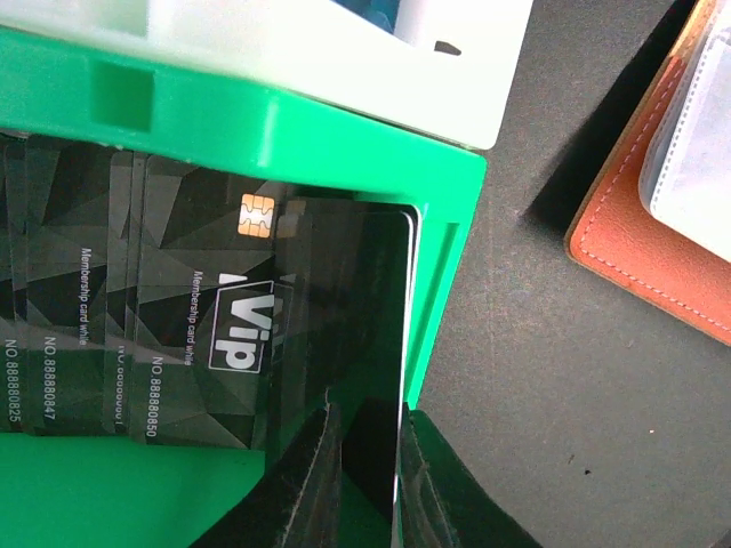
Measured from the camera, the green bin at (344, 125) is 0.065 m away.
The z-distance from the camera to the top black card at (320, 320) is 0.107 m.
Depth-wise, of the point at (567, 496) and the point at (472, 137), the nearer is the point at (472, 137).
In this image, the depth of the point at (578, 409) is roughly 0.160 m.
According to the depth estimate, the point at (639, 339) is 0.152 m from the camera.
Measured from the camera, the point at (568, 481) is 0.169 m away.
